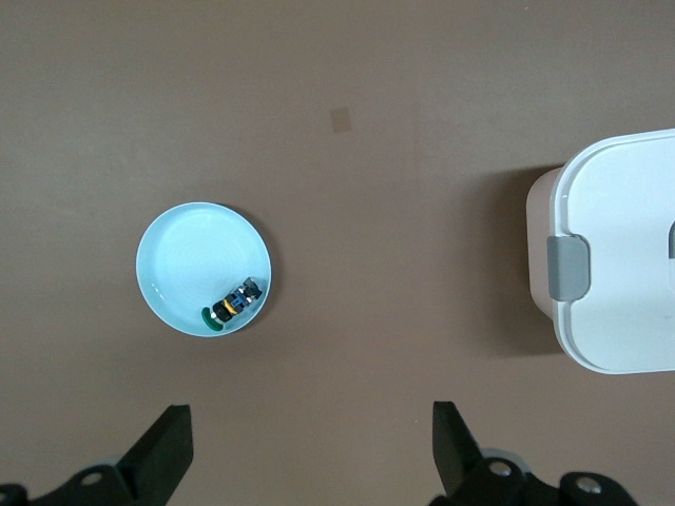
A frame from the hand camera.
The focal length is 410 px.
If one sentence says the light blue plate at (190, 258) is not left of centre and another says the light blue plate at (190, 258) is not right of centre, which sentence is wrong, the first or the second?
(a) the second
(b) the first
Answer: b
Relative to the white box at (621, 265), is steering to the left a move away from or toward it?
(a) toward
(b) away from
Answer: b
